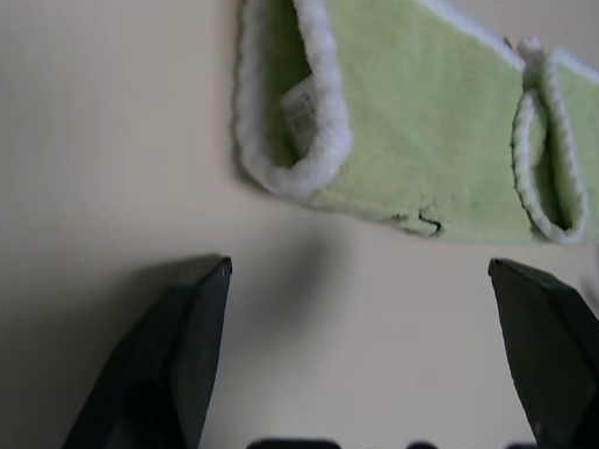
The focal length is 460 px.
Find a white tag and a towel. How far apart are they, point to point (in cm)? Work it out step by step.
White tag: at (297, 103), depth ≈ 13.1 cm
Towel: at (380, 101), depth ≈ 16.6 cm
Difference in the image plane ≈ 3.0 cm
Depth difference = 16.6 − 13.1 = 3.5 cm
Distance = √(difference in the image plane² + depth difference²) = √(3.0² + 3.5²) = 4.6 cm
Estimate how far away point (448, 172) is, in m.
0.196
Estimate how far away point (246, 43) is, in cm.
14.1
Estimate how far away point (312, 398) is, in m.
0.164
